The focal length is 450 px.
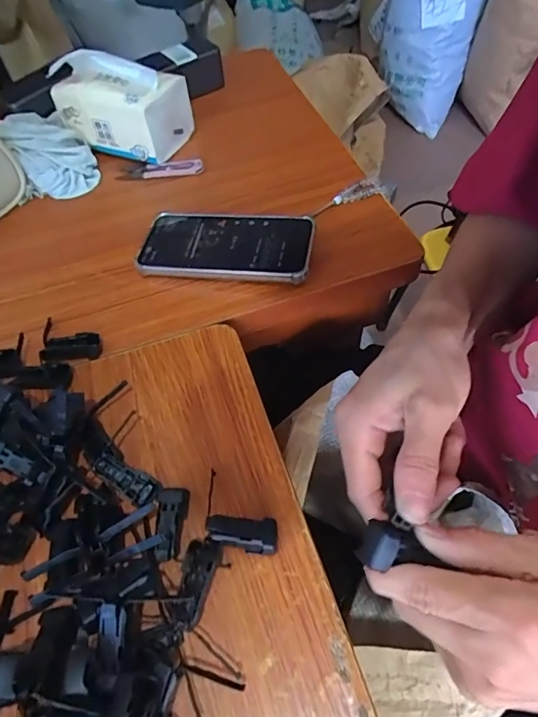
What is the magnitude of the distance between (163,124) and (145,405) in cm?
34.7

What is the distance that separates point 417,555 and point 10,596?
10.13 inches

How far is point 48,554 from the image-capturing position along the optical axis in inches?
11.52

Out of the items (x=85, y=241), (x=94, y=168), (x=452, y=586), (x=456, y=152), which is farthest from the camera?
(x=456, y=152)

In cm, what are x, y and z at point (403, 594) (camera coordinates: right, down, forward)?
(6.0, 10.5, 20.2)

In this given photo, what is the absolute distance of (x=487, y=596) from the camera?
18.3 cm

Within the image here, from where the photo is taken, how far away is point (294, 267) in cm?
40.8

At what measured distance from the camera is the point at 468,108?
58.28 inches

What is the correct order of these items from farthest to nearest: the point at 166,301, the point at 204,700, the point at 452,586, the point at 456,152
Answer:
the point at 456,152 → the point at 166,301 → the point at 204,700 → the point at 452,586

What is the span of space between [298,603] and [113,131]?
0.519 metres

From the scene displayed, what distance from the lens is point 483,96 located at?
139.0 cm

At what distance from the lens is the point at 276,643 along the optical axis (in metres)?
0.272

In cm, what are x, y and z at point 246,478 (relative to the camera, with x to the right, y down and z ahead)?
(-1.6, 8.7, 32.6)

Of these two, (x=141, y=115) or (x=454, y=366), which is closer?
(x=454, y=366)

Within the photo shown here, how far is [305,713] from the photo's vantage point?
0.826 feet

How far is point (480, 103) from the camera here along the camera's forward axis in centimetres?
142.1

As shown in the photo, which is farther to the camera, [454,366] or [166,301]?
[166,301]

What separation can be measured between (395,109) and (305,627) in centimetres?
155.7

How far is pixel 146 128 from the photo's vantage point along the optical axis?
50.3cm

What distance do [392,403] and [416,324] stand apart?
0.164ft

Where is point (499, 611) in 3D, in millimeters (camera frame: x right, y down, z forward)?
(90, 99, 177)

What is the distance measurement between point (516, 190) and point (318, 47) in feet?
5.346
